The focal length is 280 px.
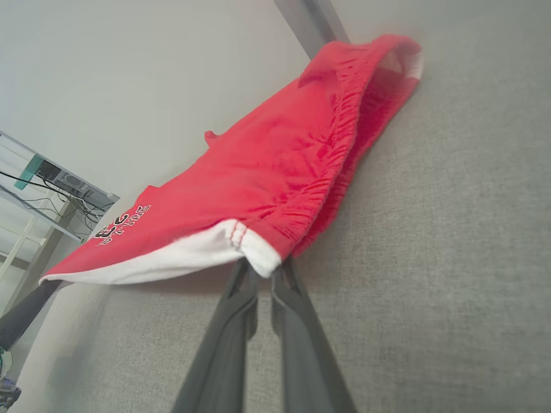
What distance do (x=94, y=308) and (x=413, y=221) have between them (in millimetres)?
383

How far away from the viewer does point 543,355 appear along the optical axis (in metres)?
0.091

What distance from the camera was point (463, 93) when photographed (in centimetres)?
18.0

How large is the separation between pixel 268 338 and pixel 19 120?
3.380ft

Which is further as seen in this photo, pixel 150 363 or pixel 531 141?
pixel 150 363

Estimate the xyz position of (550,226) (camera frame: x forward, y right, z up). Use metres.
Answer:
(0.111, 0.108, -0.008)

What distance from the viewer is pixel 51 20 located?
54.8 cm

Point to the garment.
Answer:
(267, 183)

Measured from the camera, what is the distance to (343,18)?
0.478 meters

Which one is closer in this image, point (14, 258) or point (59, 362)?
point (59, 362)

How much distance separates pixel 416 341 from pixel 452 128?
0.121 metres

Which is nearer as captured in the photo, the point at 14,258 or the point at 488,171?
the point at 488,171

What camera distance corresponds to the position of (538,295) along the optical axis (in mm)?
101

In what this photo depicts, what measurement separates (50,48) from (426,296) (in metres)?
0.830

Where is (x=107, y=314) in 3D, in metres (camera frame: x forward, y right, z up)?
(0.310, -0.196, -0.126)

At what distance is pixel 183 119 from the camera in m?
0.717

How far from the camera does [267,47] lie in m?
0.528

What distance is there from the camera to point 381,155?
189 mm
